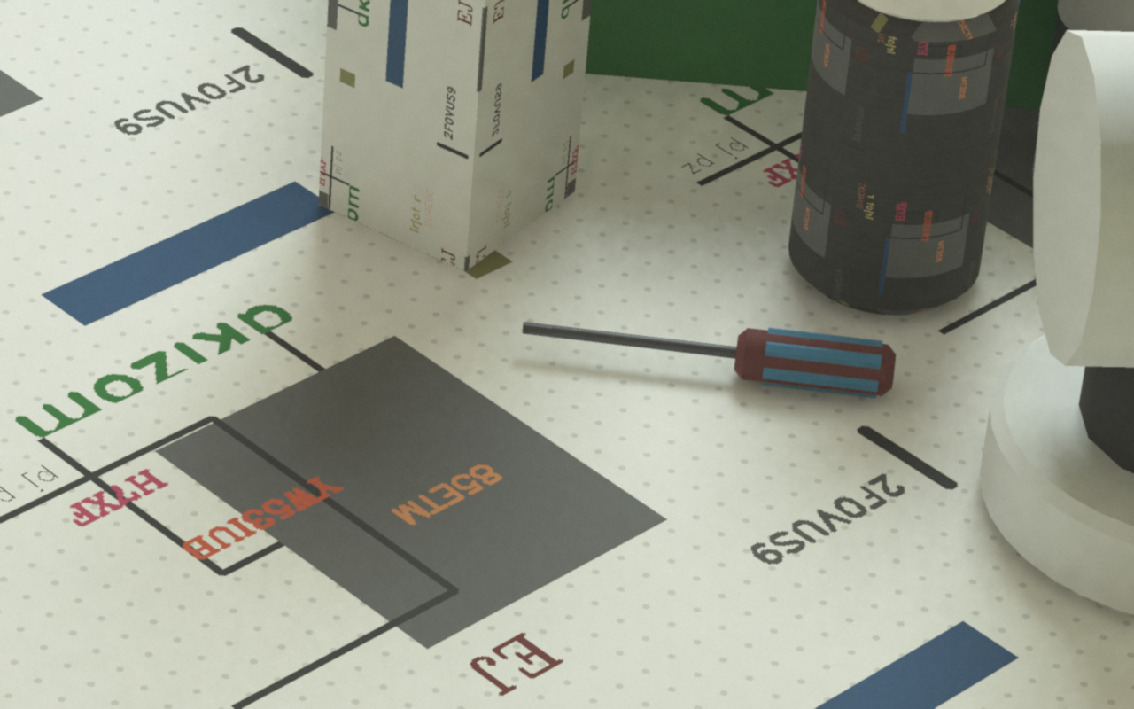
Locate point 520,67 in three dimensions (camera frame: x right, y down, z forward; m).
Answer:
(-0.016, -0.099, 1.606)

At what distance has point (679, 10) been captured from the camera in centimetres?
172.8

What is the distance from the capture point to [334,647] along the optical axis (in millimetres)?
1456

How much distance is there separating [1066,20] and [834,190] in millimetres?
121

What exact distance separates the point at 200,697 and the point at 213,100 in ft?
1.129

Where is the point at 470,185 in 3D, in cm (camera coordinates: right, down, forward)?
(-3.3, -5.9, 161.0)

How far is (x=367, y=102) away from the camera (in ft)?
5.319

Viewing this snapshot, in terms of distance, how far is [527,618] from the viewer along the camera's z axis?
147.5 centimetres

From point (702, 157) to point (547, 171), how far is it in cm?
7.6

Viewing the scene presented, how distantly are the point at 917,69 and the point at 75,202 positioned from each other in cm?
30.8

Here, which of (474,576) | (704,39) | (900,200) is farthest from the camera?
(704,39)

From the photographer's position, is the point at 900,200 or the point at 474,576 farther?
the point at 900,200

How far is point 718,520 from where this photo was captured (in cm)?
152.4

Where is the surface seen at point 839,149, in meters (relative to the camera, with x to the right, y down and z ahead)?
(0.093, -0.070, 1.593)

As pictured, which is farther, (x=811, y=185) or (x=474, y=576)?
(x=811, y=185)

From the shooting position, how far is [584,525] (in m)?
1.516

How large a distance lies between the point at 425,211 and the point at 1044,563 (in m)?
0.266

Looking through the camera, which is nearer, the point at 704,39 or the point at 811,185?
the point at 811,185

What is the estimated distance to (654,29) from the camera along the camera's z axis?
1733 mm

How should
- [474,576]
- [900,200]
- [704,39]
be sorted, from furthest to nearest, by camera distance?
1. [704,39]
2. [900,200]
3. [474,576]

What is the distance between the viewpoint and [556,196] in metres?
1.667

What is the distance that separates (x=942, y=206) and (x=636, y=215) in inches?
4.94

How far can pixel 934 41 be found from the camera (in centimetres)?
155.7
